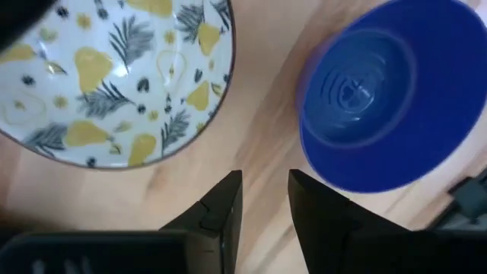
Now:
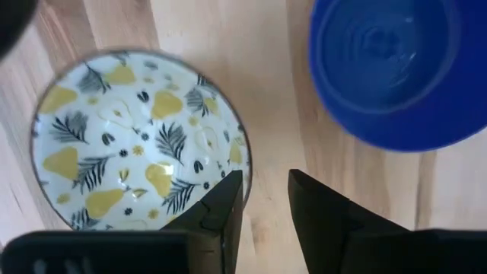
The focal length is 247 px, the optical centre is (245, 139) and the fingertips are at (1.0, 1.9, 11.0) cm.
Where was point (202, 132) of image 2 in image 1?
[172, 54]
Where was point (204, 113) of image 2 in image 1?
[187, 38]
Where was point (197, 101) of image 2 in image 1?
[192, 21]
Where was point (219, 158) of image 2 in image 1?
[172, 91]
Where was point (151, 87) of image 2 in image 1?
out of view
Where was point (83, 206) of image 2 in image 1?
out of view
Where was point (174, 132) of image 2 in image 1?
[141, 33]
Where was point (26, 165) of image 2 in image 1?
out of view
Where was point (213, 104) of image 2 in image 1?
[213, 37]
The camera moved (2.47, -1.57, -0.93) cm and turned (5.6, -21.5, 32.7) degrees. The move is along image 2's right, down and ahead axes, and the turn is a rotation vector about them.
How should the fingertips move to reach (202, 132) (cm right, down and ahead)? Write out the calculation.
Same point in image 1: (172, 54)
Lens distortion: small
Without the rotation = (172, 54) rotated by (-5.6, 21.5, -32.7) degrees = (238, 107)
Shift in x = 238 − 202 = 36 px
Pixels from centre = 238 − 245 = -7 px
Depth = (focal length × move right − pixels from centre × move ahead) / shift = (247 × 2.47 − (-7) × (-0.93)) / 36 = (610.09 − 6.51) / 36 = 603.58 / 36 = 16.8 cm
Right of the camera = (x − centre x) × depth / focal length = (202 − 245) × 16.8 / 247 = -2.9 cm
Down from the camera = (y − centre y) × depth / focal length = (132 − 139) × 16.8 / 247 = -0.5 cm
Offset = (right, down, depth) − fingertips = (-2.9, -0.5, 16.8) − (1.0, 1.9, 11.0) = (-3.9, -2.4, 5.8) cm
Between the fingers? no
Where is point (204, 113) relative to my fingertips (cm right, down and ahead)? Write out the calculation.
Same point in image 1: (187, 38)
Lens distortion: small
Without the rotation = (187, 38) rotated by (-5.6, 21.5, -32.7) degrees = (241, 87)
Shift in x = 241 − 204 = 37 px
Pixels from centre = 241 − 245 = -4 px
Depth = (focal length × move right − pixels from centre × move ahead) / shift = (247 × 2.47 − (-4) × (-0.93)) / 37 = (610.09 − 3.72) / 37 = 606.37 / 37 = 16.4 cm
Right of the camera = (x − centre x) × depth / focal length = (204 − 245) × 16.4 / 247 = -2.7 cm
Down from the camera = (y − centre y) × depth / focal length = (113 − 139) × 16.4 / 247 = -1.7 cm
Offset = (right, down, depth) − fingertips = (-2.7, -1.7, 16.4) − (1.0, 1.9, 11.0) = (-3.7, -3.6, 5.4) cm
Between the fingers? no
